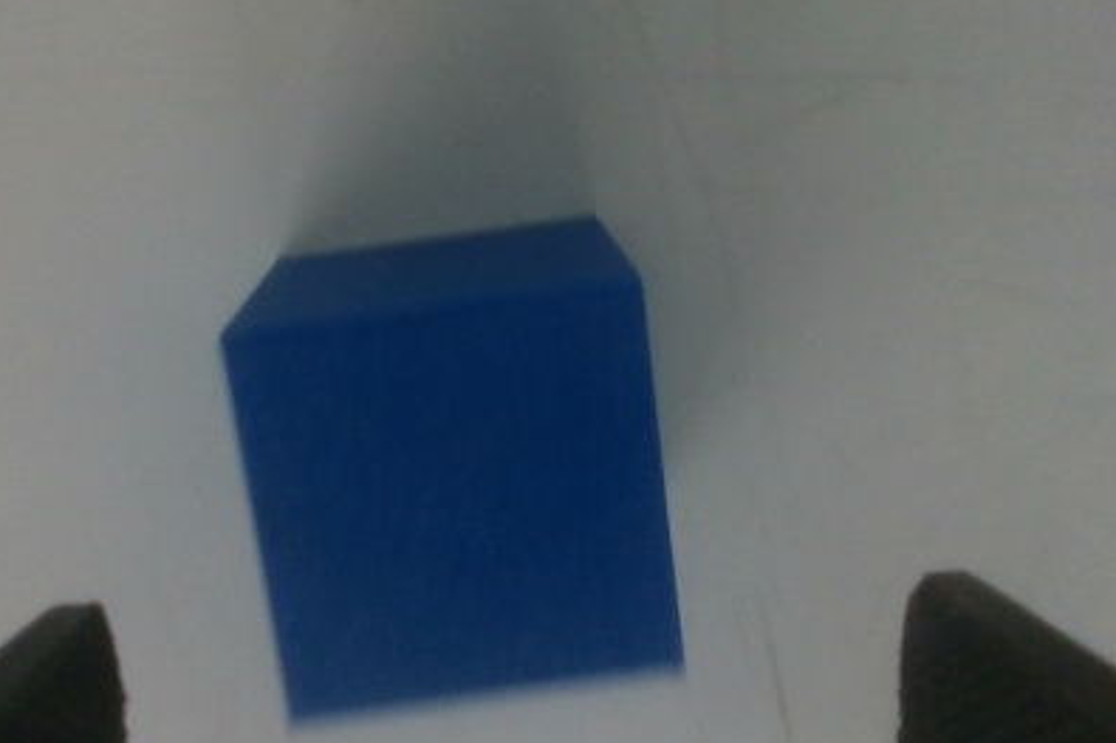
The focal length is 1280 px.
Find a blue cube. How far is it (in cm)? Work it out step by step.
Location: (459, 476)
Edges: (249, 497), (657, 439)
Span in pixels = sqrt((657 - 249)^2 + (497 - 439)^2) = 412 px
Physical span: about 4.8 cm
Depth = focal length * physical span / span in pixels = 1280 * 4.8 / 412 = 14.9 cm
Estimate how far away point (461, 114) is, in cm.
18.3
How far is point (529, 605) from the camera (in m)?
0.149
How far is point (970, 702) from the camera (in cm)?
10.4
